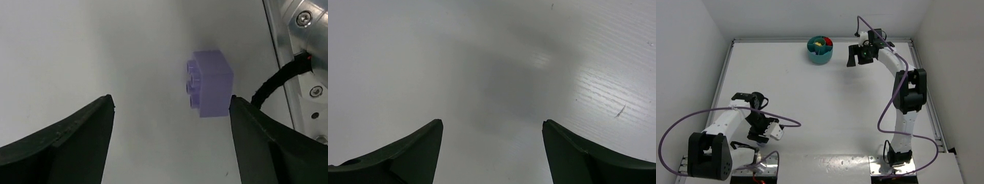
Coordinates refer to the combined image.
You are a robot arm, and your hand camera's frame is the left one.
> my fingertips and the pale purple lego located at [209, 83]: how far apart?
The fingertips are 1.2 in from the pale purple lego located at [209, 83].
